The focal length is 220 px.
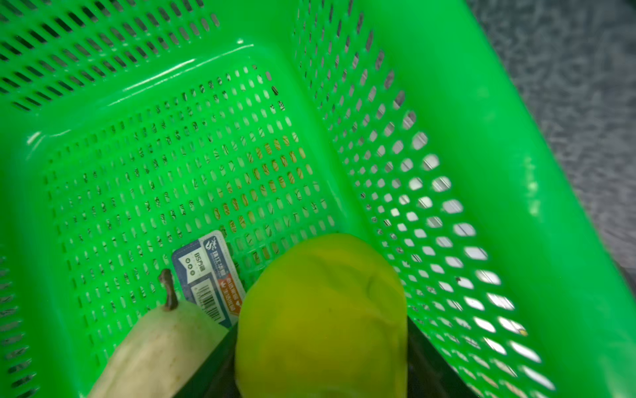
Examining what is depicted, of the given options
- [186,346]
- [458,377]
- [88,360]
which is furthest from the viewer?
[88,360]

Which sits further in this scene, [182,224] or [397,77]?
[182,224]

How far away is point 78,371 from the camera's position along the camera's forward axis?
0.132 meters

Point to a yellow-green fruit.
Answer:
(320, 310)

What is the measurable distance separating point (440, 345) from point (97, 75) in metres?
0.256

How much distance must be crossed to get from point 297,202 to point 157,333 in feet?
0.292

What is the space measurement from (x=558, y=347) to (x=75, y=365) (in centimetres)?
22.9

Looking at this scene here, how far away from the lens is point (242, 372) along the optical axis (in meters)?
0.066

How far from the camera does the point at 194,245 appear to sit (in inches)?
5.53

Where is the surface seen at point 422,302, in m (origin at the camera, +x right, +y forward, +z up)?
(0.056, 0.124, -0.053)

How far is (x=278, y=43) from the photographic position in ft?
0.495

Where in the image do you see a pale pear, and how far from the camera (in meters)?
[161,341], 0.087 meters

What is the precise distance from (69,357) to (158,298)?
0.185ft

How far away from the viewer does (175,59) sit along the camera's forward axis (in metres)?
0.151

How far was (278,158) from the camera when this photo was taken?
0.486ft

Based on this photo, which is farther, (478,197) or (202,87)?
(202,87)

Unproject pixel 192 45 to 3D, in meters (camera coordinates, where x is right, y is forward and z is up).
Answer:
(-0.086, 0.149, 0.097)

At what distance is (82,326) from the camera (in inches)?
5.40

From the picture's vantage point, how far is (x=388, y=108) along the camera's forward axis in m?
0.086
